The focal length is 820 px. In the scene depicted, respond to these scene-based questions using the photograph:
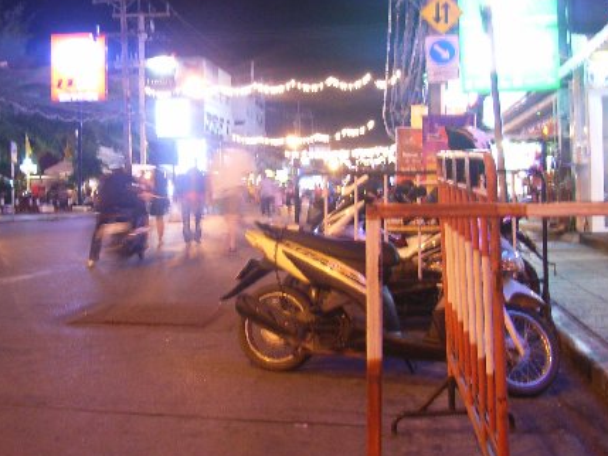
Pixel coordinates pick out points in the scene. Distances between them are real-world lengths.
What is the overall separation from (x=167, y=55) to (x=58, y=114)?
14.2 meters

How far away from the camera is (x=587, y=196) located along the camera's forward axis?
54.6 ft

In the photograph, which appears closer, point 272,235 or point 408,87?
point 272,235

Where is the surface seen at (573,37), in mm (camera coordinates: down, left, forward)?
(-4075, -5717, 17842)

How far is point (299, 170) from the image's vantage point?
11.2m

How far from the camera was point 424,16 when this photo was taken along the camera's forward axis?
14.5m

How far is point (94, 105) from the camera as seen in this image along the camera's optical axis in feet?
146

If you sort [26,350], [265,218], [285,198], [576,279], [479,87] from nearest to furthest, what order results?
[26,350]
[576,279]
[479,87]
[265,218]
[285,198]

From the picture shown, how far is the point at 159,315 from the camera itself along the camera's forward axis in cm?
888

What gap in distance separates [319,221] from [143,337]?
4382 millimetres

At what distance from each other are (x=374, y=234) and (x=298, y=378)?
344 centimetres

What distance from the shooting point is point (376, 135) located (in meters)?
79.7

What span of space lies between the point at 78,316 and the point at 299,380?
136 inches

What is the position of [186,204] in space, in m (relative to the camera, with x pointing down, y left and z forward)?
(-0.54, 2.72, 18.80)

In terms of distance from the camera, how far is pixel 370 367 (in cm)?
312

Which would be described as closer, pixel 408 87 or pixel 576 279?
pixel 576 279

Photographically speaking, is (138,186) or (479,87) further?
(479,87)

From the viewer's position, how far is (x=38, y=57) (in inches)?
1976

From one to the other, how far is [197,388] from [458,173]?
645 centimetres

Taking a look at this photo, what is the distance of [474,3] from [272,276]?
9.56m

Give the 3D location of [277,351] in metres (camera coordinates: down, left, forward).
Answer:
(0.98, 0.22, 6.60)

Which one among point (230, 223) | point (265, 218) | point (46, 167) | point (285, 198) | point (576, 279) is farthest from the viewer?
point (46, 167)

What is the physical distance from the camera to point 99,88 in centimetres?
3186
